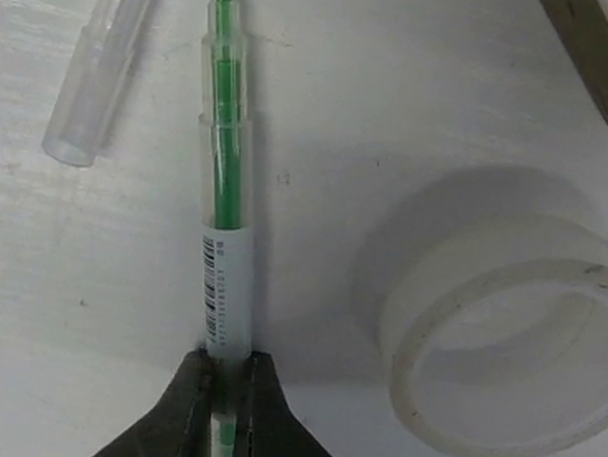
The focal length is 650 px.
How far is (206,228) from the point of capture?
0.410 ft

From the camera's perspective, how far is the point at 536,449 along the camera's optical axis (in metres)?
0.135

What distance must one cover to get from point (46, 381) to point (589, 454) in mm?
133

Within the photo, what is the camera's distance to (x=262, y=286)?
0.449ft

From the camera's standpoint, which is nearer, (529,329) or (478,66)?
(478,66)

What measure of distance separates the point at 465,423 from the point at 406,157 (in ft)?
0.193

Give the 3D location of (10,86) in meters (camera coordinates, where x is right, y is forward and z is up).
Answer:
(-0.054, 0.117, 0.026)

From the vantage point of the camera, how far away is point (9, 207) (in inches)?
5.00

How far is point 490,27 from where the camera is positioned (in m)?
0.116

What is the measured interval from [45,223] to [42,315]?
0.90 inches

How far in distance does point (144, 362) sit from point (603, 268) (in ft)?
0.316

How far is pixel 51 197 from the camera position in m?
0.127

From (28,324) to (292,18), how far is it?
0.282ft

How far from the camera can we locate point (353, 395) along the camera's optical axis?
150mm

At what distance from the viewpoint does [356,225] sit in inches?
5.18

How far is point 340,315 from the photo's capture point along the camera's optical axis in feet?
0.461

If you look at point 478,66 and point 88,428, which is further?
point 88,428

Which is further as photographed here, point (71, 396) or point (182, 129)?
point (71, 396)

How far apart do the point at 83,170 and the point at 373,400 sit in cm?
8.3

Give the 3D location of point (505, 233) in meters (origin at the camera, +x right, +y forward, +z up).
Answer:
(0.039, 0.129, -0.001)

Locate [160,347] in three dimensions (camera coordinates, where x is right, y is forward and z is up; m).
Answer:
(-0.032, 0.143, -0.027)
